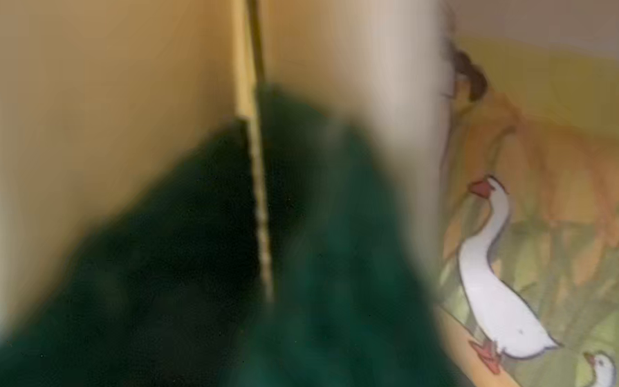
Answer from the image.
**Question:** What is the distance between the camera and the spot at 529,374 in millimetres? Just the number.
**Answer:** 156

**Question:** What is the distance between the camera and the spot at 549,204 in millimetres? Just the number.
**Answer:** 137

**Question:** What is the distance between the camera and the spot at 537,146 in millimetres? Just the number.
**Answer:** 136

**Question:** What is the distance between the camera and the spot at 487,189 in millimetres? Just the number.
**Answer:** 156

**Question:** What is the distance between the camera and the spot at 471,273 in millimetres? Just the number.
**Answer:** 171

